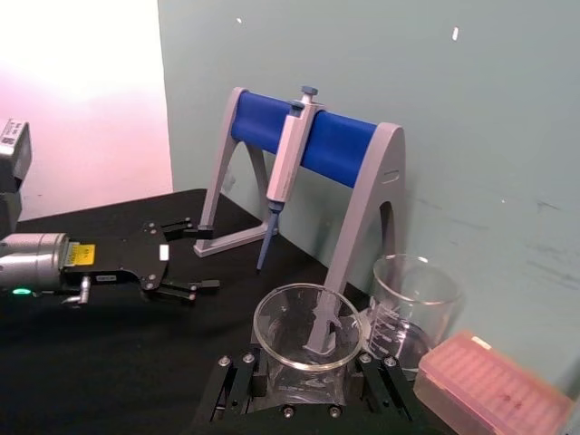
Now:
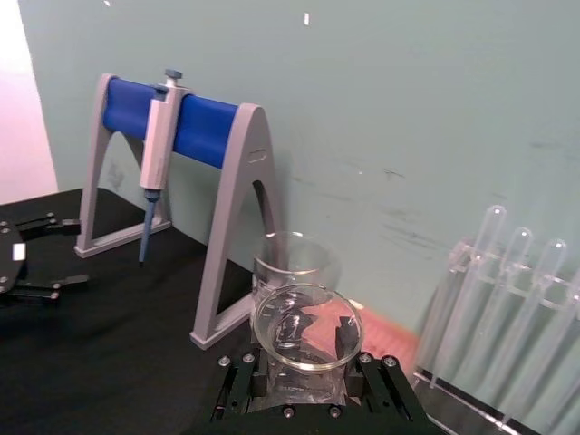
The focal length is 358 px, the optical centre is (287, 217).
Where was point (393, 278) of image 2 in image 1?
[533, 321]
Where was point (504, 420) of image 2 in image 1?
out of view
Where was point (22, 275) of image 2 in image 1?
[165, 274]
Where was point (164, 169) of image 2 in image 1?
[291, 182]
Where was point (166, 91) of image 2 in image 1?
[302, 107]
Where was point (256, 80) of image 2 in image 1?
[387, 96]
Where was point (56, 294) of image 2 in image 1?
[193, 295]
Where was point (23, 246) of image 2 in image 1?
[167, 247]
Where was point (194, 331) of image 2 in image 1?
[306, 345]
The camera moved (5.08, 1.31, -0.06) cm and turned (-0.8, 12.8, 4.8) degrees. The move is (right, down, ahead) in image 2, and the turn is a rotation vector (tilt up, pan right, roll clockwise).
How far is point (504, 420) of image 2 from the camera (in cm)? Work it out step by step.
Match in image 1: out of view, so can't triangulate
Depth ~ 36.7 cm
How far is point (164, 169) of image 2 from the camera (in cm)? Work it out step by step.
Match in image 1: (291, 182)
Lens distortion: small
With the camera's turn undone = (291, 182) rotated by (0.8, -12.8, -4.8) degrees = (207, 179)
Parallax in x = 207 - 164 = 43 px
Pixels from centre = 207 - 287 = -80 px
Depth = (focal length * move right - pixels from centre * move ahead) / parallax = (358 * 5.08 - (-80) * (-0.06)) / 43 = (1818.64 - 4.8) / 43 = 1813.84 / 43 = 42.2 cm
